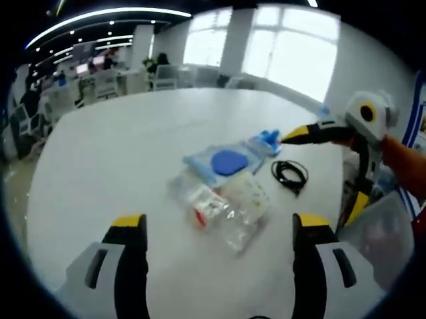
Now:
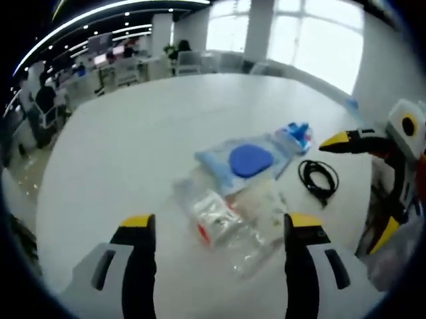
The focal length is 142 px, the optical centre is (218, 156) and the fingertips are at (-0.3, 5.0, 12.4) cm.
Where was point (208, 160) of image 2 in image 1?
[194, 163]
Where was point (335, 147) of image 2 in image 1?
[296, 140]
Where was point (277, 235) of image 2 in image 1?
[259, 214]
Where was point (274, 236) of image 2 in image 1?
[257, 215]
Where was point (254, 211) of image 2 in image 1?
[237, 197]
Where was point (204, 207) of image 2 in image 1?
[198, 196]
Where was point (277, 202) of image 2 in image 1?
[255, 188]
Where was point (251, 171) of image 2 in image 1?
[231, 171]
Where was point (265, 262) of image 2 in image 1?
[254, 241]
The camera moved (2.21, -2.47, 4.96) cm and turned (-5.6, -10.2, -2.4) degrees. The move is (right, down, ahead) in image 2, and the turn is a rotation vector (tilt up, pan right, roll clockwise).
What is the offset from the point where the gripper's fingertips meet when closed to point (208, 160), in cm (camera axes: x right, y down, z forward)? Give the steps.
Same point in image 1: (194, 163)
Lens distortion: small
Corrected for the turn = (194, 163) rotated by (5.6, 10.2, 2.4) degrees = (220, 149)
Parallax in x = 220 - 208 = 12 px
Pixels from centre = 220 - 218 = 2 px
Depth = (focal length * move right - pixels from centre * move ahead) / parallax = (142 * 2.21 - 2 * 4.96) / 12 = (313.82 - 9.92) / 12 = 303.9 / 12 = 25.3 cm
Right of the camera = (x - centre x) * depth / focal length = (208 - 218) * 25.3 / 142 = -1.8 cm
Down from the camera = (y - centre y) * depth / focal length = (160 - 156) * 25.3 / 142 = 0.7 cm
From the fingertips = (right, down, depth) - fingertips = (-1.8, 0.7, 25.3) - (-0.3, 5.0, 12.4) = (-1.5, -4.3, 12.9) cm
Would the fingertips close on that exact spot? no
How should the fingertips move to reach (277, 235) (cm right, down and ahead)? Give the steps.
Same point in image 1: (259, 214)
Lens distortion: too large to triangulate
Estimated depth ~ 14.8 cm
Right of the camera ~ 7.5 cm
Down from the camera ~ 10.1 cm
From the fingertips = (right, down, depth) - fingertips = (7.5, 10.1, 14.8) - (-0.3, 5.0, 12.4) = (7.8, 5.1, 2.4) cm
Would the fingertips close on that exact spot? no
